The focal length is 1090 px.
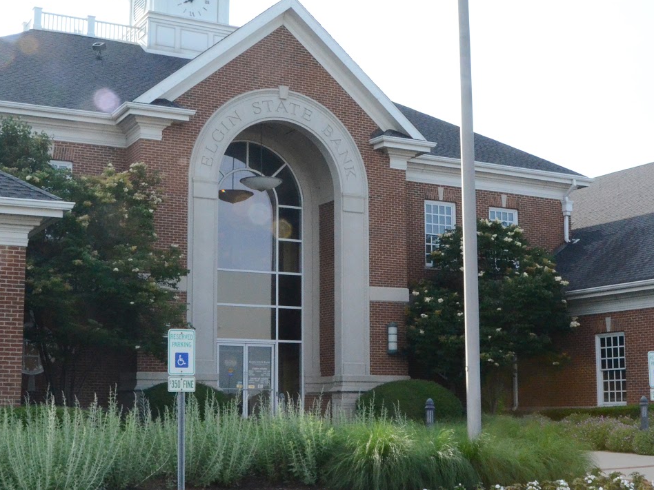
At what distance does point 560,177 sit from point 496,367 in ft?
21.8

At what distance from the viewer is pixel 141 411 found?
2198cm

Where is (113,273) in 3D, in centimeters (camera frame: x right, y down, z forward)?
(-417, 55, 2129)

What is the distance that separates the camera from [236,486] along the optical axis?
12661mm

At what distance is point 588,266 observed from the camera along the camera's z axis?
101ft

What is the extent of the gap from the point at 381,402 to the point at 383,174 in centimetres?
623

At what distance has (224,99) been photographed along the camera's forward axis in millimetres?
26403

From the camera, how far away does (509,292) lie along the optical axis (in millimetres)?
27951

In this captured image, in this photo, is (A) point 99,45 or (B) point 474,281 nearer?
(B) point 474,281

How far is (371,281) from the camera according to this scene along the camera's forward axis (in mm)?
27868

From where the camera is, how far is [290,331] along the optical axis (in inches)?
1112

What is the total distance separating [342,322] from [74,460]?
1623 cm

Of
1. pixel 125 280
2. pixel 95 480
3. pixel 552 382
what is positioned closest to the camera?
pixel 95 480

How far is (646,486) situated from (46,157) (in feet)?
48.5

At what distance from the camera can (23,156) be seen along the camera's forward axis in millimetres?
23224

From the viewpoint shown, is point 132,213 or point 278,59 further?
point 278,59

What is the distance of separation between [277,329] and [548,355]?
7.80 m

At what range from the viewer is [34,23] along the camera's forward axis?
3175 cm

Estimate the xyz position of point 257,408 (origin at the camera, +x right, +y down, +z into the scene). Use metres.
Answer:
(-1.00, 2.35, 15.69)

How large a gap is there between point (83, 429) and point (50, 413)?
0.41 meters

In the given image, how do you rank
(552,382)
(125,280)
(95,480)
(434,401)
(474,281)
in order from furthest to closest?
(552,382) > (434,401) > (125,280) > (474,281) > (95,480)

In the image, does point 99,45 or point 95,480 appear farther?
point 99,45

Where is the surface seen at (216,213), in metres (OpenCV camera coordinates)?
(-2.65, -0.77, 26.20)
